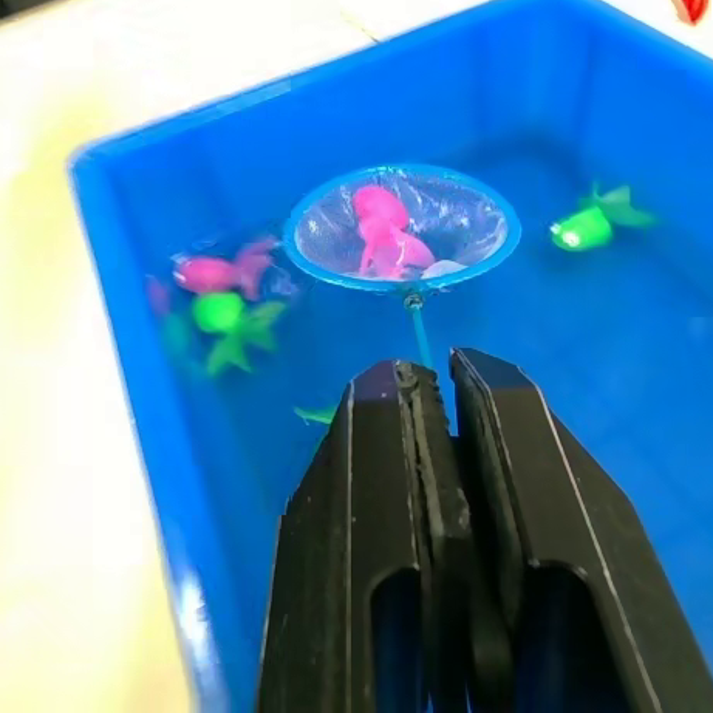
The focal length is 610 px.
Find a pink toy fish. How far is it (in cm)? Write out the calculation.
Location: (198, 272)
Opposite edges: (184, 288), (269, 267)
Size in pixels = √((269 − 184)² + (288 − 267)²) = 88 px
Real size ≈ 3.4 cm
Distance = focal length × real size / size in pixels = 610 × 3.4 / 88 = 23.6 cm
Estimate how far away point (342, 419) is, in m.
0.07
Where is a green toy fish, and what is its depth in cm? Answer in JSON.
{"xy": [586, 229], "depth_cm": 22.6}
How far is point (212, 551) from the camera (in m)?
0.12
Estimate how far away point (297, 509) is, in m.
0.06
